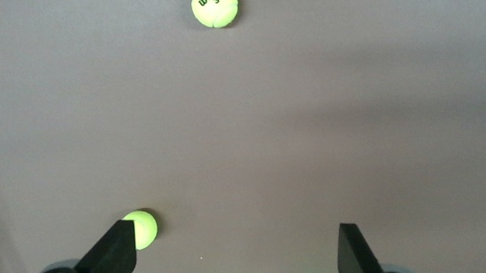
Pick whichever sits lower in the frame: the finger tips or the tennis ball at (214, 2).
the finger tips
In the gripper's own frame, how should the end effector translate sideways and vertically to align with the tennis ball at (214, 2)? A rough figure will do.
left 5 cm, up 19 cm
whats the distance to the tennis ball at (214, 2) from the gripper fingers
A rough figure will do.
40 cm
